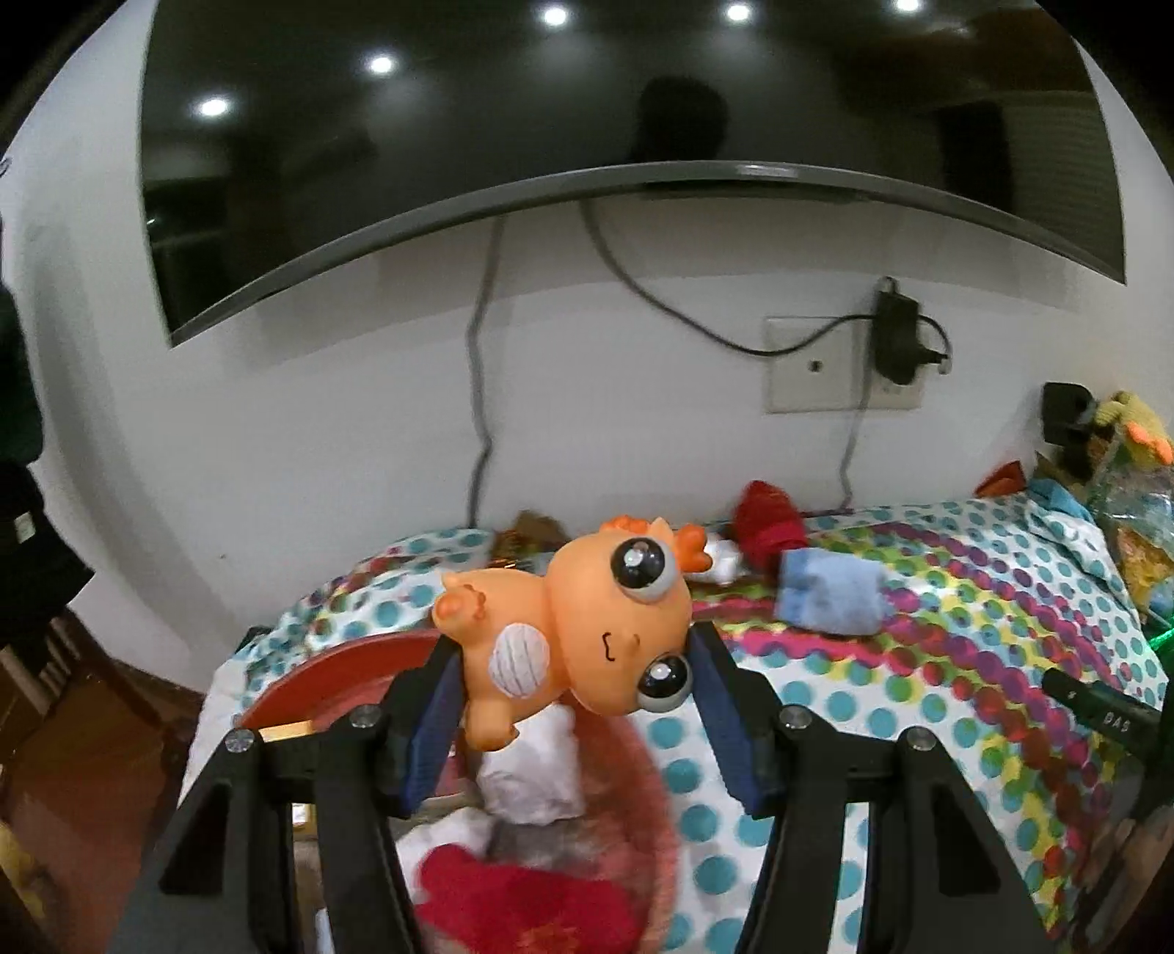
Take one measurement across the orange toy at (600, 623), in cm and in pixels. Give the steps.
Real span ≈ 5.6 cm
Edge pixels: (463, 655), (690, 603)
Apparent span = √((690 − 463)² + (655 − 603)²) = 233 px
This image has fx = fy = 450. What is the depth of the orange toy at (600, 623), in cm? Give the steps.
Distance from the camera = focal length × real span ÷ apparent span = 450 × 5.6 ÷ 233 = 10.8 cm
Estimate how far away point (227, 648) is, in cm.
68.6
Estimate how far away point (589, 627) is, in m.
0.101
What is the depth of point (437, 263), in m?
0.315
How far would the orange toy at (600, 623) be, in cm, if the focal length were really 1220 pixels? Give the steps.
Distance from the camera = focal length × real span ÷ apparent span = 1220 × 5.6 ÷ 233 = 29.3 cm
